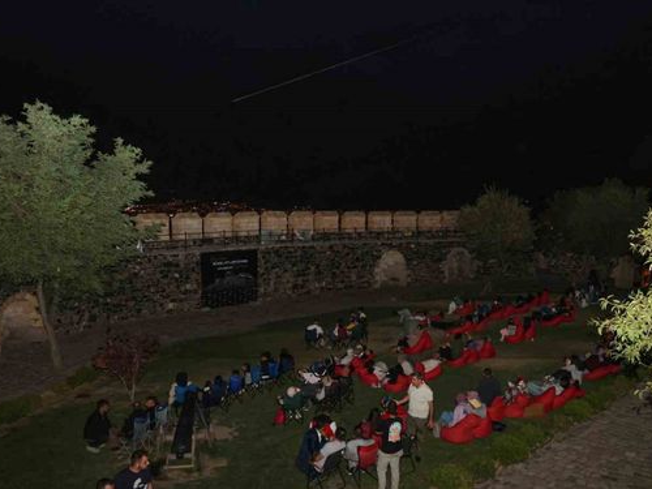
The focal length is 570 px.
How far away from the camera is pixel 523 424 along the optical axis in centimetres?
1403

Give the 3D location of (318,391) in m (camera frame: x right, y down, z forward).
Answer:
(-0.19, 3.86, 15.01)

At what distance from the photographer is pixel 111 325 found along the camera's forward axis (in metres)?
27.8

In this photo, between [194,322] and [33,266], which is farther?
[194,322]

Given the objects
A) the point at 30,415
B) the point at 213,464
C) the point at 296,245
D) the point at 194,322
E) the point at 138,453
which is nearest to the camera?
the point at 138,453

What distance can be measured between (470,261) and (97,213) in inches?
1174

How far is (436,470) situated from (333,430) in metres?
2.13

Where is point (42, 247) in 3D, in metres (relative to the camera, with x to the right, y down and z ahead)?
(-9.28, 0.09, 18.92)

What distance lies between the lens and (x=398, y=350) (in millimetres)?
20633

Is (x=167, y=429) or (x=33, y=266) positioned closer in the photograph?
(x=167, y=429)

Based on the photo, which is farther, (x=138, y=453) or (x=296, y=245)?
(x=296, y=245)

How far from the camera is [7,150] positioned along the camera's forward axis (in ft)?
61.1

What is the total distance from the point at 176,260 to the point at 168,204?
31.8 meters

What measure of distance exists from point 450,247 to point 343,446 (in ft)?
106

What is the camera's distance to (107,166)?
20706mm

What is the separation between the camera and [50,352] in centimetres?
2242

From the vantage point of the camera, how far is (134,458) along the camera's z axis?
8.85 m

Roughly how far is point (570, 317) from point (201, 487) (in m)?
19.4

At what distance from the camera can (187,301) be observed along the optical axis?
3087cm

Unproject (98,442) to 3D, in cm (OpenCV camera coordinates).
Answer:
(-521, 454, 1323)

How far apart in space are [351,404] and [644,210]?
98.3ft

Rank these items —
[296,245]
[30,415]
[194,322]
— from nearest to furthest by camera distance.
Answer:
[30,415], [194,322], [296,245]

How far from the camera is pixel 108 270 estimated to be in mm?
26538
